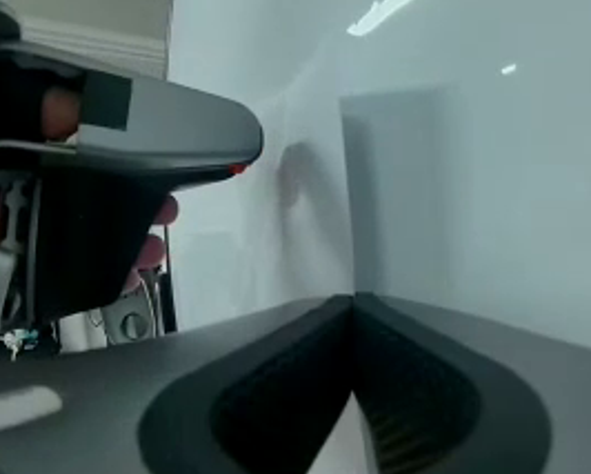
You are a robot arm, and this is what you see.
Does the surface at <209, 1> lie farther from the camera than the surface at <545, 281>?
yes
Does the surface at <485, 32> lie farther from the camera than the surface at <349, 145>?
no
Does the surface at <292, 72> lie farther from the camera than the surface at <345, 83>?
yes
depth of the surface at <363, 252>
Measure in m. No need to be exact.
I'd estimate 0.15m.
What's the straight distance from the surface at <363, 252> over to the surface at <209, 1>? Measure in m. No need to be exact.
It comes to 0.32m.
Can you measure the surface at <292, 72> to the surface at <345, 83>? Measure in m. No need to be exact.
About 0.05m apart.
